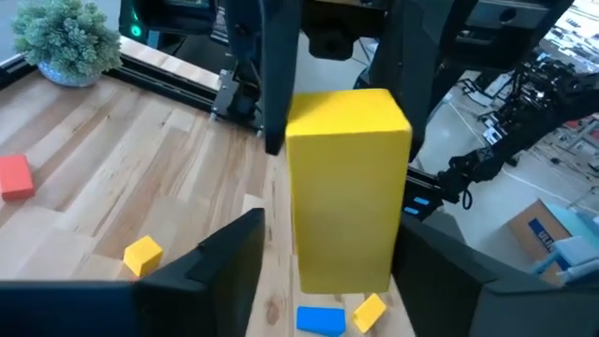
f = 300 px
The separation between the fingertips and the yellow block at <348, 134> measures 0.05 metres.
